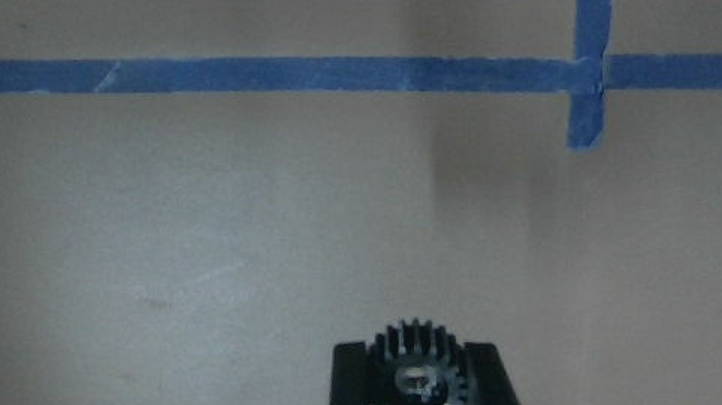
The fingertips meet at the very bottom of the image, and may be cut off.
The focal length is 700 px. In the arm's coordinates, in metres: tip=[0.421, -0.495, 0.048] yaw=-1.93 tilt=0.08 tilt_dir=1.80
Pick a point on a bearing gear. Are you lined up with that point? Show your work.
Bearing gear: pixel (417, 365)
Where the gripper would land: (414, 387)
Error right in the picture ≈ 0.001 m
Error up in the picture ≈ 0.008 m
Picture right, in the arm's axes = (cos(yaw), sin(yaw)) = (cos(-1.93), sin(-1.93)) = (-0.352, -0.936)
Picture up, in the arm's axes = (-sin(yaw), cos(yaw)) = (0.936, -0.352)
Move = error right × picture right + error up × picture up = 0.001 × (-0.352, -0.936) + 0.008 × (0.936, -0.352) = (0.007, -0.004) m
Goal = tip + move = (0.421, -0.495) + (0.007, -0.004) = (0.428, -0.499) m
Length of the move = √(0.007² + (-0.004)²) = 0.008 m
Lined up (within 0.02 m)? 0.008 < 0.02, so yes
